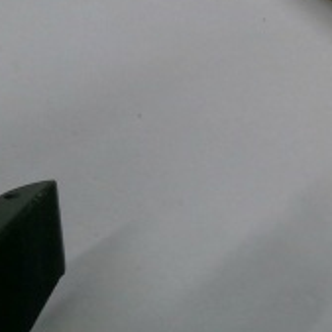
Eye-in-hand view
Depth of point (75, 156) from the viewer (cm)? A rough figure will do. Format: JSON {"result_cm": 14}
